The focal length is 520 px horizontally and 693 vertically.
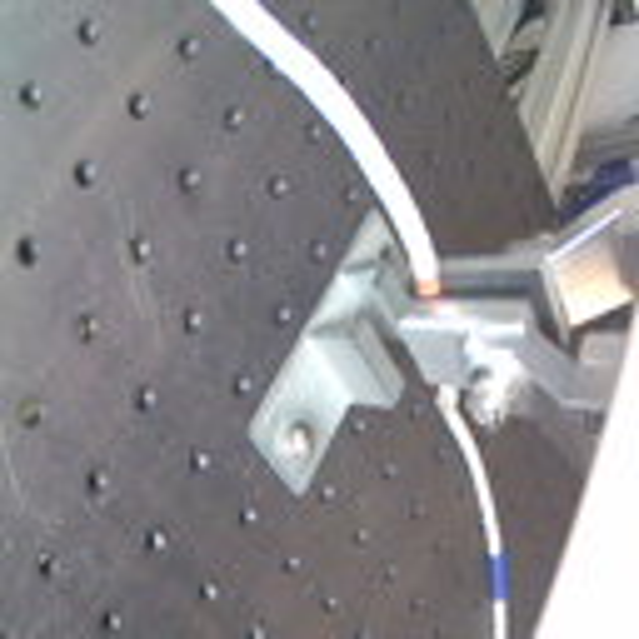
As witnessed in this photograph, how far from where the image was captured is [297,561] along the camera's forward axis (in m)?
0.204

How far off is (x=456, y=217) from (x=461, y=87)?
2.23 inches

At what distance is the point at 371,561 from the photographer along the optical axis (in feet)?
0.748

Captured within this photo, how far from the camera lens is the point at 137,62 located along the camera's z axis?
0.541 ft

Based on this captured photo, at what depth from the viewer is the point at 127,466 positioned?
0.163 meters

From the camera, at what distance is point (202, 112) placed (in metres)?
0.180

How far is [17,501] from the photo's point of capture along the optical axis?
0.460 ft

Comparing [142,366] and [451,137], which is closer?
[142,366]

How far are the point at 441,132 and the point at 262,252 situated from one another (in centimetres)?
12.0

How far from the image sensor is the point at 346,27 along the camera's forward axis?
0.221 m

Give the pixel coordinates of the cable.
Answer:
(356,127)

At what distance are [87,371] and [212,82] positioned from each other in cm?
8.9

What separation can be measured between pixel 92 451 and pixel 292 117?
4.79 inches

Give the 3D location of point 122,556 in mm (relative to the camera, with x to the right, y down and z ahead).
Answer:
(-64, 60, 161)

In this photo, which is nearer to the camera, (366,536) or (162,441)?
(162,441)

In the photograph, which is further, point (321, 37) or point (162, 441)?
point (321, 37)

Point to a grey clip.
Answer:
[336, 376]

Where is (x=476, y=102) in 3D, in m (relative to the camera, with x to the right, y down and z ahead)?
(0.092, -0.093, 0.280)

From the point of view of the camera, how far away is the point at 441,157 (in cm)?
25.9
